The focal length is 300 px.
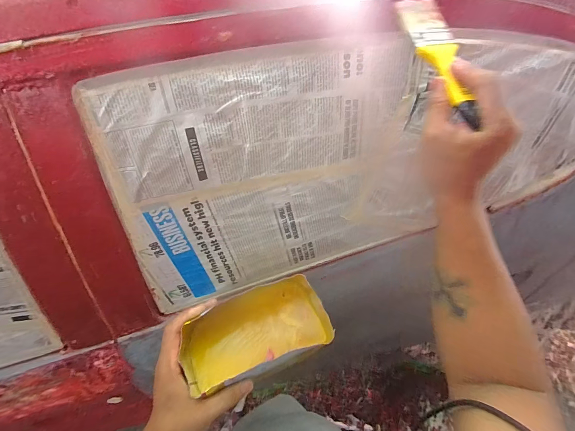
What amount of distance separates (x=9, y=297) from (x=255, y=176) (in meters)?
0.399

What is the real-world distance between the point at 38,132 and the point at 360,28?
0.391 meters

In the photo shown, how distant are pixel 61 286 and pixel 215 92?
362mm

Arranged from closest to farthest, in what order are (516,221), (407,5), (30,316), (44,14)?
(44,14) → (407,5) → (30,316) → (516,221)

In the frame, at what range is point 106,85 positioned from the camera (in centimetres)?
32.7

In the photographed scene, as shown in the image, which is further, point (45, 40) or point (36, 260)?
point (36, 260)

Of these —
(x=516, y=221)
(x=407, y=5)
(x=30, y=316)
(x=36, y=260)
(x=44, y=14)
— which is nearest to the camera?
(x=44, y=14)

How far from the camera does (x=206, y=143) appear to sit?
1.229ft

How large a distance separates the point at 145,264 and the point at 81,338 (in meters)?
0.202

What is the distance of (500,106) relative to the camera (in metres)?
0.288

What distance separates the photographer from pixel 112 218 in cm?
40.1

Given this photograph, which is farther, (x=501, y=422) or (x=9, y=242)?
(x=9, y=242)

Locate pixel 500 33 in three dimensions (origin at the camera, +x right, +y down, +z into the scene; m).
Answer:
(0.279, -0.240, 0.403)

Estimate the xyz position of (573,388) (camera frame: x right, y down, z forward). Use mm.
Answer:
(1244, 752, 1376)

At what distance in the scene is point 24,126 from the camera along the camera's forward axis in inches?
12.69

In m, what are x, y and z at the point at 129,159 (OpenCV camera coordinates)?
(-0.195, -0.069, 0.363)

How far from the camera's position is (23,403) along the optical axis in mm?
558

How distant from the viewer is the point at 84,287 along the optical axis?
44.5cm

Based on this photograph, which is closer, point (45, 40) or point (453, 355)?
point (45, 40)

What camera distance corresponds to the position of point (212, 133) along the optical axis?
37.1 cm

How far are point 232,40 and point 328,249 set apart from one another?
349 mm

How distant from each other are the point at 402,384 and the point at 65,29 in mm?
1556

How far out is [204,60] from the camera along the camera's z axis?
340 mm
